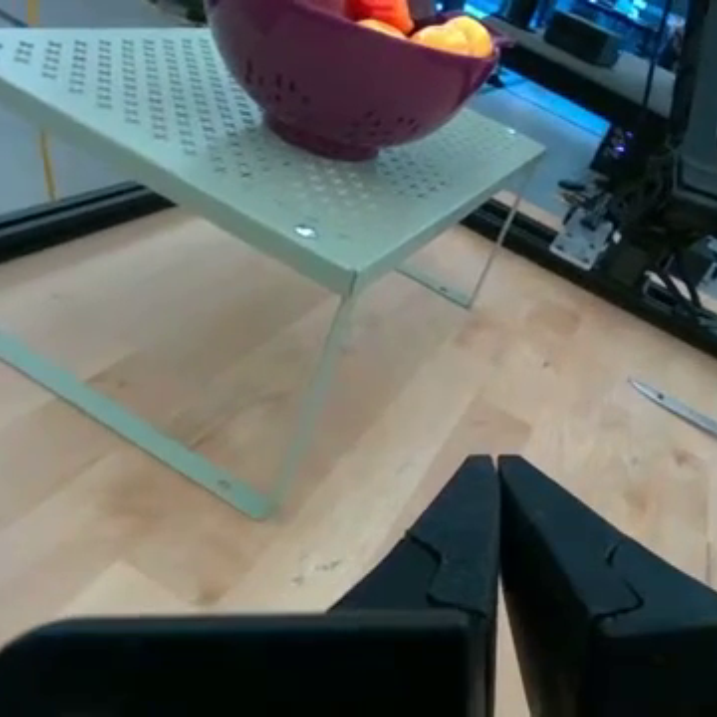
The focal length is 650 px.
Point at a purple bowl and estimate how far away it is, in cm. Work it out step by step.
Position in the image: (357, 90)
Endpoints: (216, 39), (448, 117)
Span in the image = sqrt((448 - 216)^2 + (117 - 39)^2) = 245 px
True span: about 10.9 cm
Distance = focal length * true span / span in the image = 650 * 10.9 / 245 = 28.9 cm
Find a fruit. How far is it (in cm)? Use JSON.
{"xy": [437, 36], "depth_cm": 28.5}
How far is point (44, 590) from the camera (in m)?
0.261
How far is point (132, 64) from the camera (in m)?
0.332
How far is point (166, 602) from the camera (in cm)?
27.5
